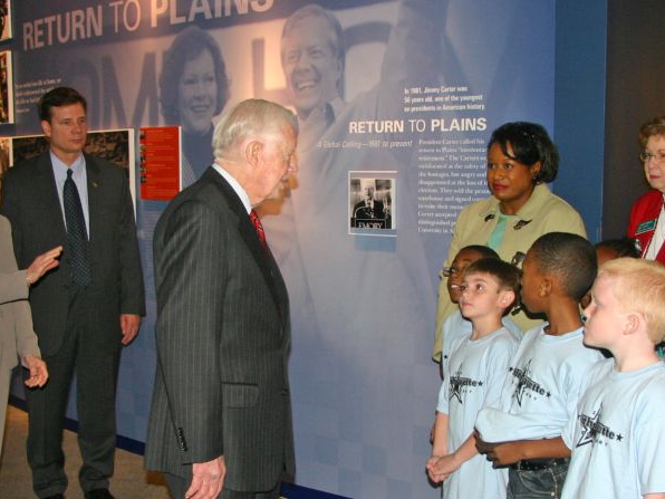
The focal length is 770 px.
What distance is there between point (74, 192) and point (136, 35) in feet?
4.40

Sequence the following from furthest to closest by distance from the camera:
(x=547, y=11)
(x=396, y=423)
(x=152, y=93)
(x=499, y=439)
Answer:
1. (x=152, y=93)
2. (x=396, y=423)
3. (x=547, y=11)
4. (x=499, y=439)

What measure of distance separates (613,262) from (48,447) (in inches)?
124

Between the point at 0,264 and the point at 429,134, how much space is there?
2.06 m

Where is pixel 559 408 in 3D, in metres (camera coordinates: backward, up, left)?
(-2.42, -0.50, -0.71)

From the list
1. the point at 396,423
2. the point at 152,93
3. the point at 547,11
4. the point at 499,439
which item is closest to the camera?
the point at 499,439

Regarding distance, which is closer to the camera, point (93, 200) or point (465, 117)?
point (465, 117)

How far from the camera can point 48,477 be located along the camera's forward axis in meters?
4.11

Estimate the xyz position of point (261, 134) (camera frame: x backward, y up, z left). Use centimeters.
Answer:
(-232, 34, 21)

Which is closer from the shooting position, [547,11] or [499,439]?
[499,439]

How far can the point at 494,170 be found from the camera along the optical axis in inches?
121

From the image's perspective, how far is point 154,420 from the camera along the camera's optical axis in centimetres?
237

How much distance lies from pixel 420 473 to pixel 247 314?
1.90 m

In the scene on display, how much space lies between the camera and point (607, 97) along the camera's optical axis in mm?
3125

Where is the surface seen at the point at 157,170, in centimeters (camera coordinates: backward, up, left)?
(-491, 50, 111)

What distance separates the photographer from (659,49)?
3.40 m

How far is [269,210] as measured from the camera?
4.34 meters

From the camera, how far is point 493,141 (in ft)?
10.2

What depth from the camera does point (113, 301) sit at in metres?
4.26

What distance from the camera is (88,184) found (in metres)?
4.19

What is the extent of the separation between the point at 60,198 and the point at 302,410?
175 centimetres

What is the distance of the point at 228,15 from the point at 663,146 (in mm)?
2532
